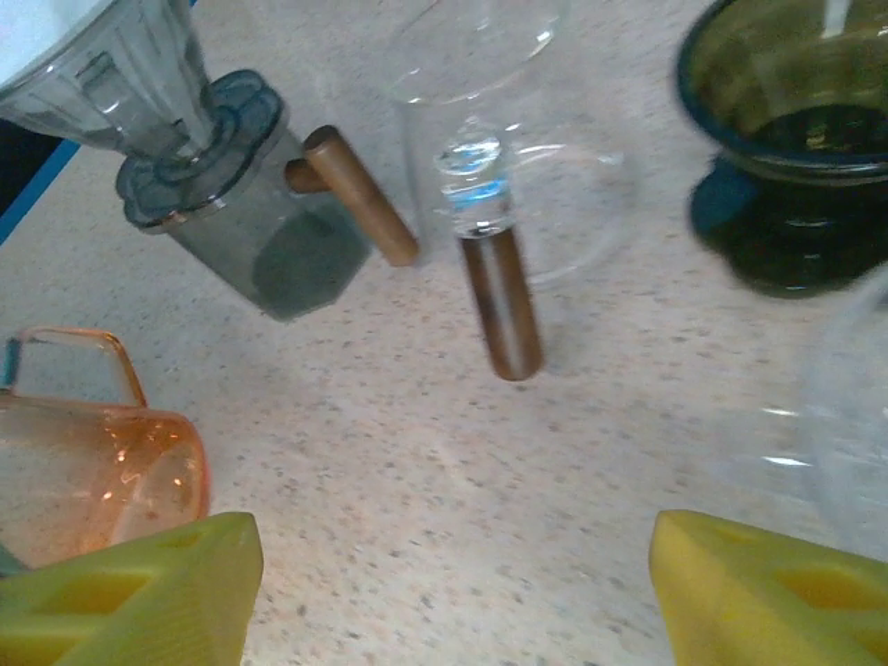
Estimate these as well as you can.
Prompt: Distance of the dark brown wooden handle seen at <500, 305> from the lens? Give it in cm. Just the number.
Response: 19.6

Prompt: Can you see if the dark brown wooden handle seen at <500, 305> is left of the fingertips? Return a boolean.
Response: False

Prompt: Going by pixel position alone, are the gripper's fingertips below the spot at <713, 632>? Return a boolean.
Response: False

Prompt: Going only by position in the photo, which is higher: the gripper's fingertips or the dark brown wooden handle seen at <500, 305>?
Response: The dark brown wooden handle seen at <500, 305>

